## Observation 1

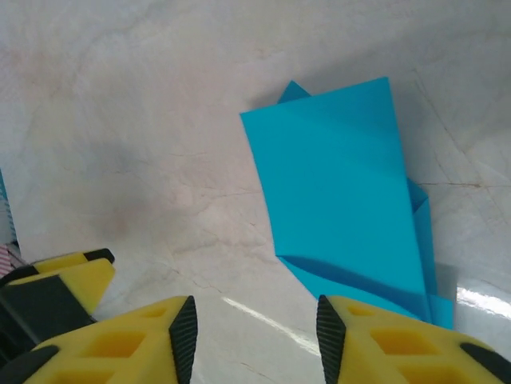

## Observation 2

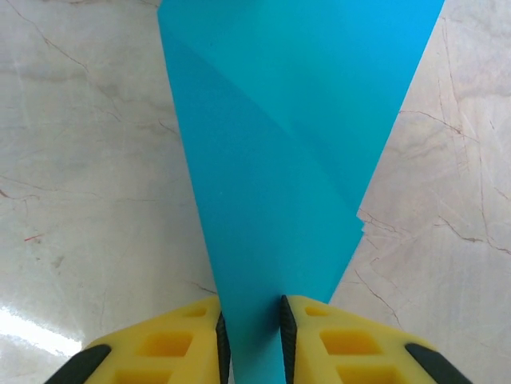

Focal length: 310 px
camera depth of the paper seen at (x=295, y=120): 126 mm
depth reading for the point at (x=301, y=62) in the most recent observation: 128 mm
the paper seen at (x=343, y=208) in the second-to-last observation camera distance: 174 mm
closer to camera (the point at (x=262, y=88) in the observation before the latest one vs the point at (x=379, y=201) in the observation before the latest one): The point at (x=379, y=201) in the observation before the latest one
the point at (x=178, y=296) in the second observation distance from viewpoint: 114 mm
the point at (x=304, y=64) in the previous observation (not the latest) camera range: 169 mm
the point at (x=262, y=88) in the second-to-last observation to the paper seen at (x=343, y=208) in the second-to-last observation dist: 85 mm
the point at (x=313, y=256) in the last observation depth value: 120 mm
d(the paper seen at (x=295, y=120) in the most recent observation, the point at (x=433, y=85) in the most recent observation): 81 mm
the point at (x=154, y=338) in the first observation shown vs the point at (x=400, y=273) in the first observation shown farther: The point at (x=400, y=273) in the first observation shown
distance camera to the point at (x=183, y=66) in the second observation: 115 mm
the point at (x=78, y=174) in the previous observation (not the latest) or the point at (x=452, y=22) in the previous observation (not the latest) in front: The point at (x=452, y=22) in the previous observation (not the latest)
